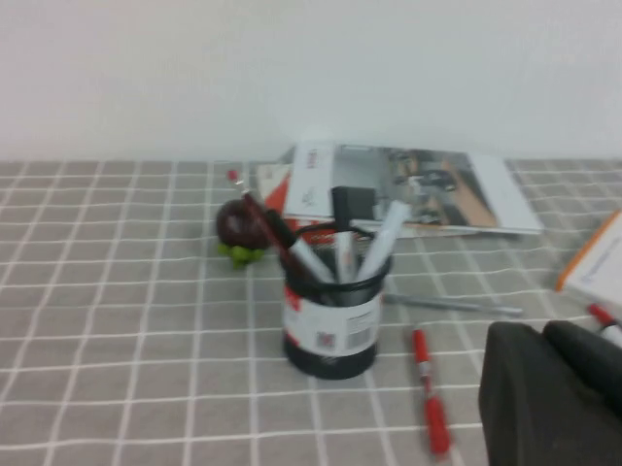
### Compute the depth of pixel [143, 50] in camera coordinates. Report lengths in inches.
29.0 inches

### Determine the distance from the holder seen at [330, 321] to pixel [51, 127]. Report lengths in inches.
21.2 inches

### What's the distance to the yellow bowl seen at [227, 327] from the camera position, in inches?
Yellow bowl not visible

### How far away from the viewer does pixel [285, 398] sit, in inches?
18.5 inches

